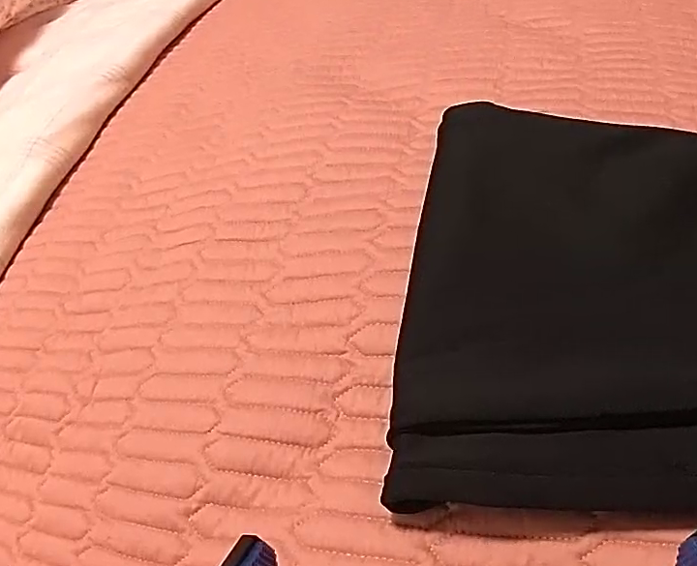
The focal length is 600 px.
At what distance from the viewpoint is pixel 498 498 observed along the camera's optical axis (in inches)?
7.78

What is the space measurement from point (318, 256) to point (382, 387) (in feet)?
0.314

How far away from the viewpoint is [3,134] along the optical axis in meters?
0.529

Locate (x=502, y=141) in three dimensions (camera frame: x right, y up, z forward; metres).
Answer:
(0.080, 0.078, 0.306)

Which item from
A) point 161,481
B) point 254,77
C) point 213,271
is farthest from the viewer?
point 254,77

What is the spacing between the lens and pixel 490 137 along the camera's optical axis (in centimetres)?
31.0

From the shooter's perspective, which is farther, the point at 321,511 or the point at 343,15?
the point at 343,15

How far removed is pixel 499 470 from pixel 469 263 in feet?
0.318

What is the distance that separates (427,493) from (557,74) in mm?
305

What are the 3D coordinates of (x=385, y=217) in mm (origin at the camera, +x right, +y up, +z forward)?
(20, 37, 332)

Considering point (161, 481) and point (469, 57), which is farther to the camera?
point (469, 57)

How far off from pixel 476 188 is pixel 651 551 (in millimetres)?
189

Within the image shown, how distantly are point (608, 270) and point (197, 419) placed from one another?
0.680ft

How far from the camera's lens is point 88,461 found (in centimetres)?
29.1

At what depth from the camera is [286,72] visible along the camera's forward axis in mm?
481

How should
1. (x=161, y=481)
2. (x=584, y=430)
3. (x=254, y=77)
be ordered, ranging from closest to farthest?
(x=584, y=430) < (x=161, y=481) < (x=254, y=77)

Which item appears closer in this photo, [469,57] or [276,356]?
[276,356]

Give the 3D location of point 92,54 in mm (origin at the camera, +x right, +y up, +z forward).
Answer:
(-292, 258, 578)

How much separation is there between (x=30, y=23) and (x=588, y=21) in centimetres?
73.3

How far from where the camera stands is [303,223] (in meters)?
0.352

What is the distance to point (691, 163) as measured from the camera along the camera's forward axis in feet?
0.853

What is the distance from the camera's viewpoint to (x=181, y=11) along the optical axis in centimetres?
61.1

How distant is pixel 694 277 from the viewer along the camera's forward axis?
220 millimetres
